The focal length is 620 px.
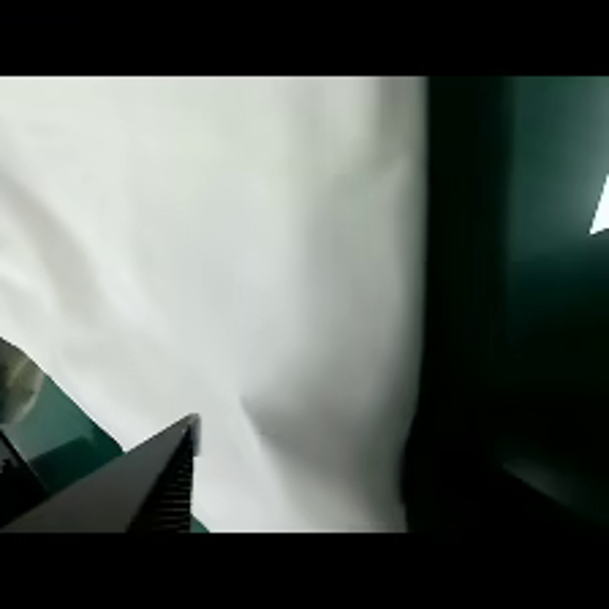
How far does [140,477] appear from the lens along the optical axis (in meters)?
0.126

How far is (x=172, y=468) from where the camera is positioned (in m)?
0.138

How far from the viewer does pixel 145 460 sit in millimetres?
133

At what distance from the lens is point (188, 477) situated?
0.154 metres

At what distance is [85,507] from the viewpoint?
0.365 feet

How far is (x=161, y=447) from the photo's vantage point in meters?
0.141

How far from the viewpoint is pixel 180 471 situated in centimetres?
14.6

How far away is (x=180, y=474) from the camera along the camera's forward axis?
0.479 feet
